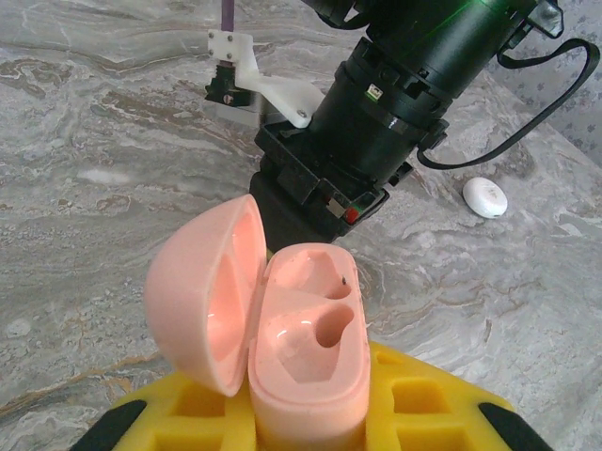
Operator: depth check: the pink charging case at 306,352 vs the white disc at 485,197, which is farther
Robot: The white disc is deeper.
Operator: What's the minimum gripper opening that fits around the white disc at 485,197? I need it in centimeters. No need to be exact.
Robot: Maybe 5 cm.
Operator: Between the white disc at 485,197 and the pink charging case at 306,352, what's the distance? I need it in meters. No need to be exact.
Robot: My estimate is 0.37 m.
